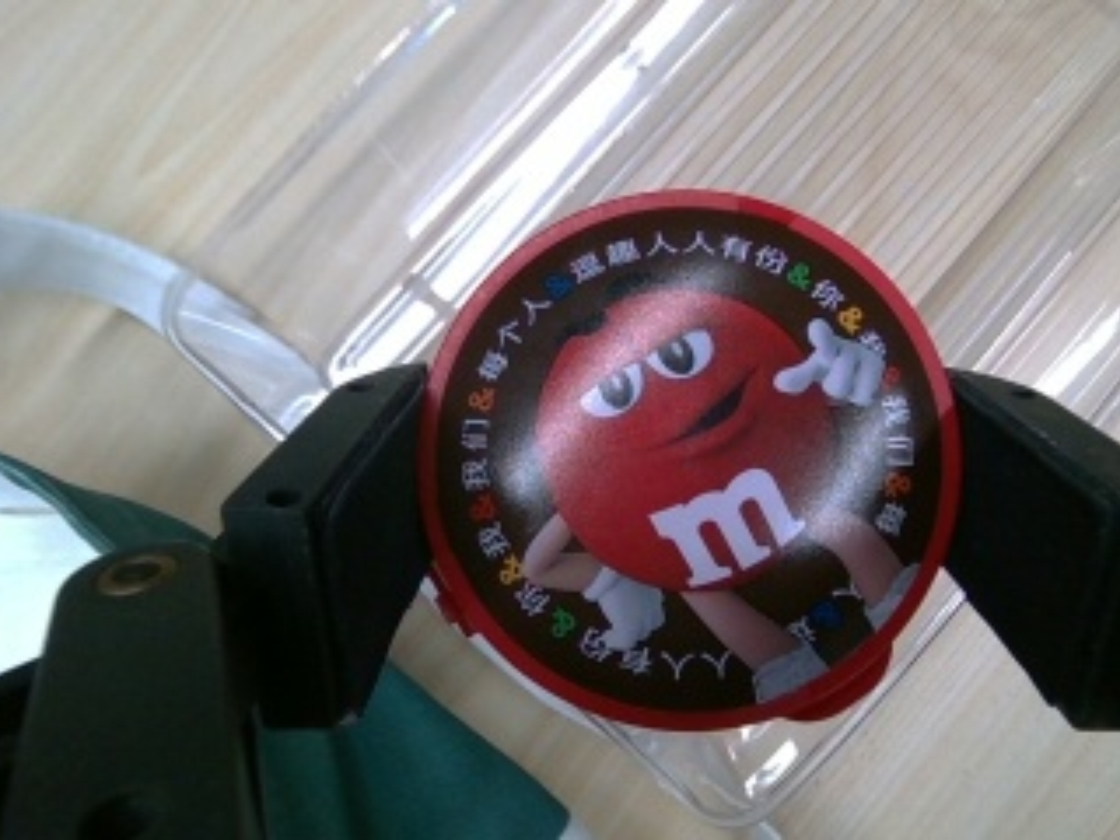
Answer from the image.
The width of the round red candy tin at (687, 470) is 6.4 cm.
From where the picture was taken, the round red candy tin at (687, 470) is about 8.8 cm away.
